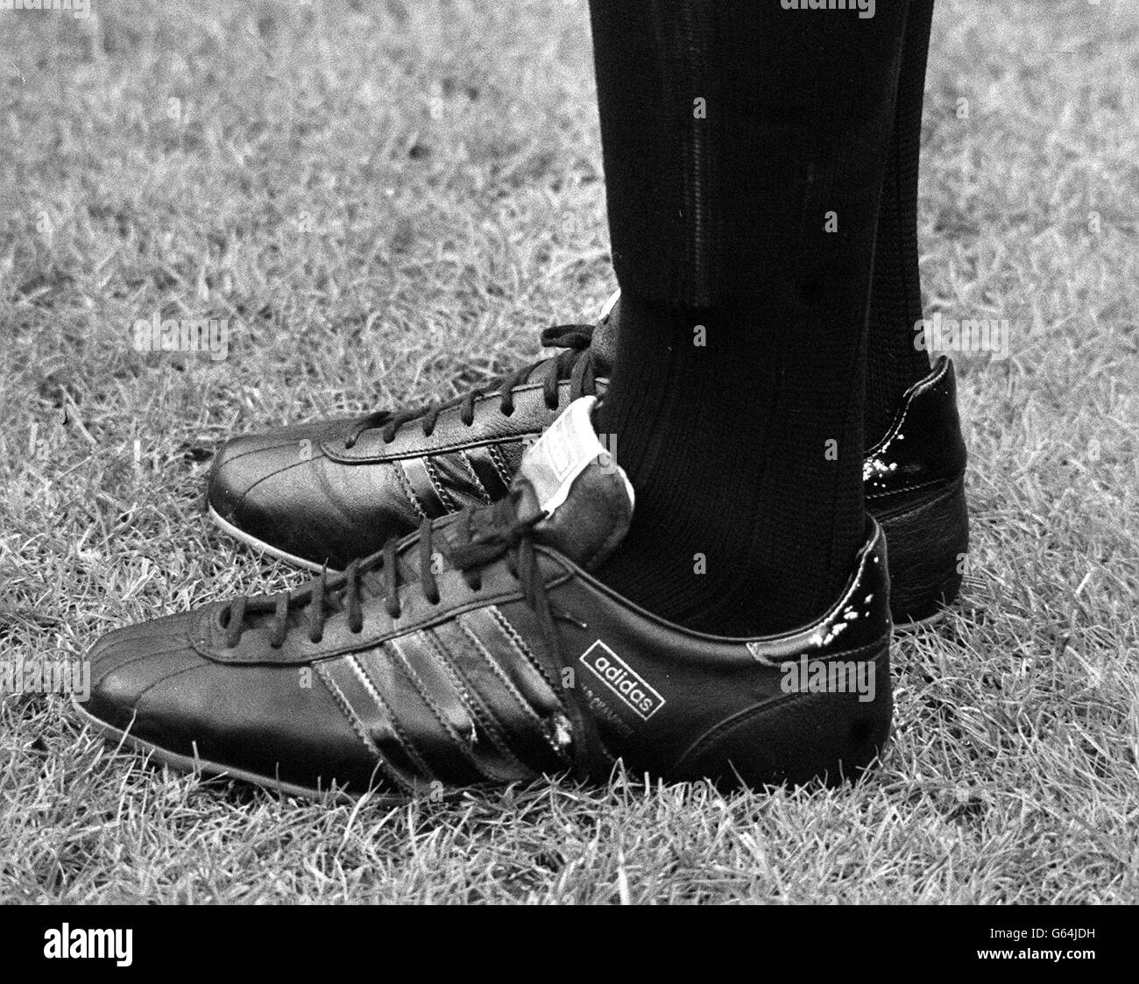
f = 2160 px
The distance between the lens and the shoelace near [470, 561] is 0.781 m.
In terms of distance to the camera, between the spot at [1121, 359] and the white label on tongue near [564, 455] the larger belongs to the spot at [1121, 359].
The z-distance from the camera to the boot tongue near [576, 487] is 0.759 m.
